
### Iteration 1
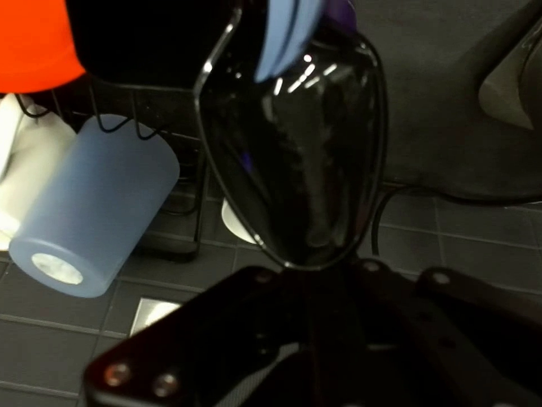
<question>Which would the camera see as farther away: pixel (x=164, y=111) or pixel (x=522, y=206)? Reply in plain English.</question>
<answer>Pixel (x=522, y=206) is further.</answer>
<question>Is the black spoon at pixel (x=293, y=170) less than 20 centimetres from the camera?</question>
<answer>Yes.</answer>
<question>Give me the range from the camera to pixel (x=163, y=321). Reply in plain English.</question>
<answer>I'd estimate 10 centimetres.</answer>
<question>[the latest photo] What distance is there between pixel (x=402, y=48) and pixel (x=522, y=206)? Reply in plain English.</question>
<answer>Around 24 centimetres, point to point.</answer>

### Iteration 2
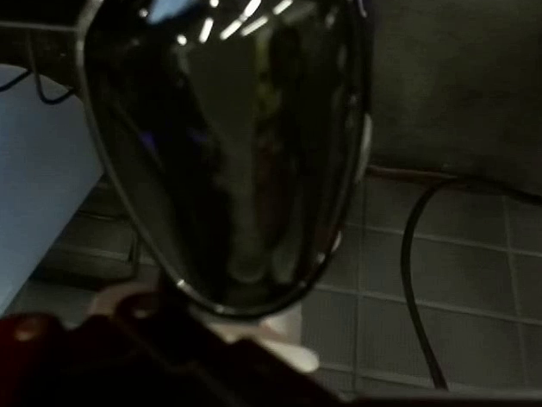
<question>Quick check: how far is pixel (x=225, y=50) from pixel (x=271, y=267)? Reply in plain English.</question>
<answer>~4 centimetres</answer>
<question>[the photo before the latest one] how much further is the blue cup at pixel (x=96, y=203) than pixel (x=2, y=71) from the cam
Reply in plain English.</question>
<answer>The gap is 5 centimetres.</answer>
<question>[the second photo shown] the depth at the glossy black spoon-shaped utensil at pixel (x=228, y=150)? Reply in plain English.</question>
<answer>Its depth is about 11 centimetres.</answer>
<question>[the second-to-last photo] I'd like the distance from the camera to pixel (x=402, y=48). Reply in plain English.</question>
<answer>About 32 centimetres from the camera.</answer>
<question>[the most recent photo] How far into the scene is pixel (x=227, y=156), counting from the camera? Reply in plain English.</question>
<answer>Looks like 11 centimetres.</answer>
